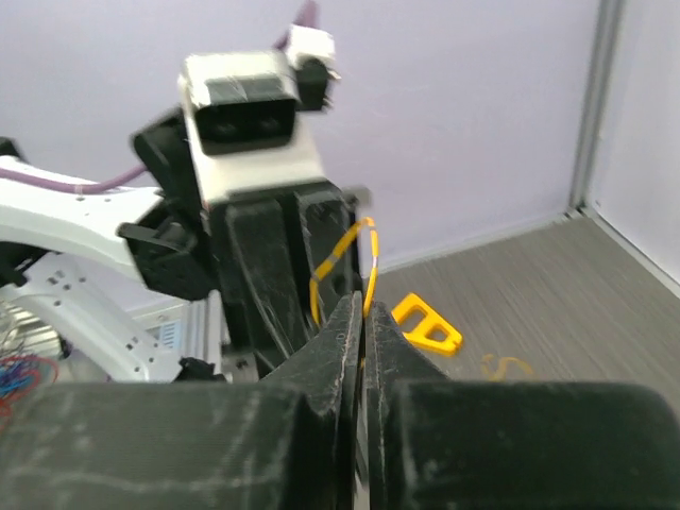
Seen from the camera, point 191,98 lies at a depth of 0.186 metres.
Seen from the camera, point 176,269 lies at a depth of 0.325 metres.
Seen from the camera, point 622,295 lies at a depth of 0.703 metres.
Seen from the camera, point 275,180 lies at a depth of 0.214 metres.
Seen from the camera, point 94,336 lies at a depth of 0.505 metres.
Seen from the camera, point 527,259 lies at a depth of 0.807 metres.
